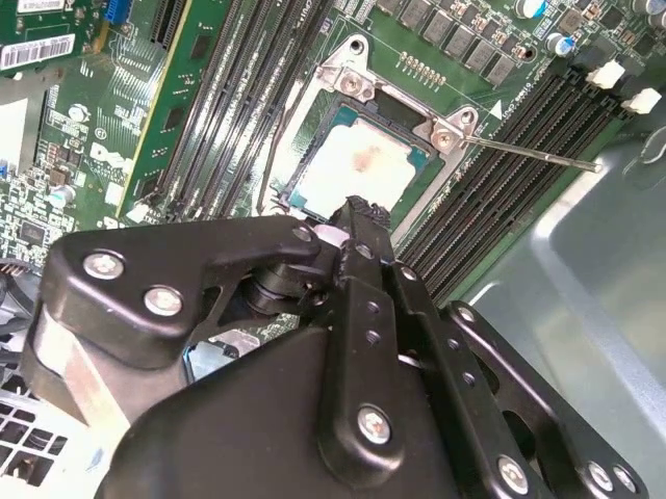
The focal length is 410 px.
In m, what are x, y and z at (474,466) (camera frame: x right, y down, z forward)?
(0.023, 0.035, 0.065)

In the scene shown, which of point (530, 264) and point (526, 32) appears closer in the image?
point (526, 32)

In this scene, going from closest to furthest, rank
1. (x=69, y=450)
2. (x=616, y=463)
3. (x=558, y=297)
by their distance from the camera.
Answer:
1. (x=616, y=463)
2. (x=558, y=297)
3. (x=69, y=450)

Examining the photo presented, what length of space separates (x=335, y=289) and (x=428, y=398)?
3.3 centimetres

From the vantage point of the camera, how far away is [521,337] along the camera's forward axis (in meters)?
0.185

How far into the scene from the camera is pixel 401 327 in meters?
0.107

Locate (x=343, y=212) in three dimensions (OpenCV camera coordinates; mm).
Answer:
(5, -13, 149)

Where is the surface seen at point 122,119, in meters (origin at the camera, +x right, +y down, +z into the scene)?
(-0.093, -0.057, 0.182)

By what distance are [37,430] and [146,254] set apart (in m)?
0.229

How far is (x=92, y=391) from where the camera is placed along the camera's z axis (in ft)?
0.210

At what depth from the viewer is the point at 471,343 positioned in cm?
11.0

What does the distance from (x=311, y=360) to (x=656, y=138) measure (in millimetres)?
173

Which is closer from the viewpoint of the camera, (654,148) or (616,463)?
(616,463)

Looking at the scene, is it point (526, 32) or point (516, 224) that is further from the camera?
point (516, 224)

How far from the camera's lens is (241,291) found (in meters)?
0.109

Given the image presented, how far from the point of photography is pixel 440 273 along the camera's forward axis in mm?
222

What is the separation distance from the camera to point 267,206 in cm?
19.9

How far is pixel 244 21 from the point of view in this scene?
158 mm

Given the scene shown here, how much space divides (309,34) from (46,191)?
0.150 meters

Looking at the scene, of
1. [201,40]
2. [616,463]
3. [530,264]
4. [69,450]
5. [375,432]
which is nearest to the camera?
[375,432]

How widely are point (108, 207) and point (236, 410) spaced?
18.2 cm

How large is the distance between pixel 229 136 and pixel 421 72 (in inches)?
3.42

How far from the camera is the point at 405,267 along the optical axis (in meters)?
0.133
